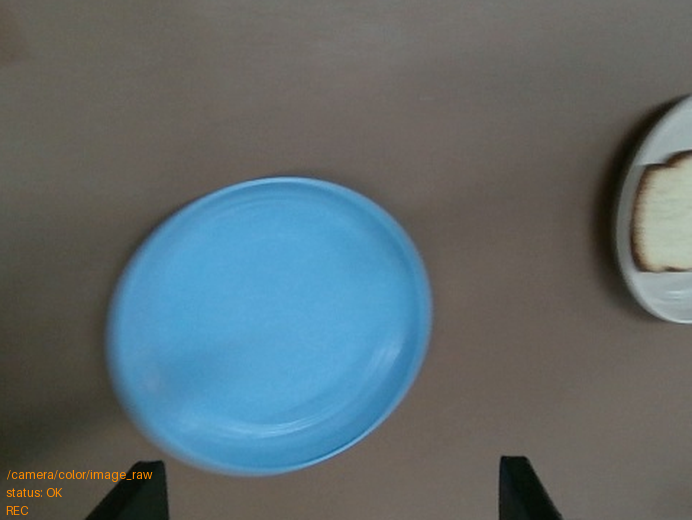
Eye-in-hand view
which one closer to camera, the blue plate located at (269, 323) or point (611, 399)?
blue plate located at (269, 323)
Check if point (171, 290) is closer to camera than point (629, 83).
yes
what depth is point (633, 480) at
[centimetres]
52.8
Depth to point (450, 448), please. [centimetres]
45.2
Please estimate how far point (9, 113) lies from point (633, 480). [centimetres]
58.7
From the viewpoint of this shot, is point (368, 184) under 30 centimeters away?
no
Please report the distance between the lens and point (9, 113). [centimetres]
30.7
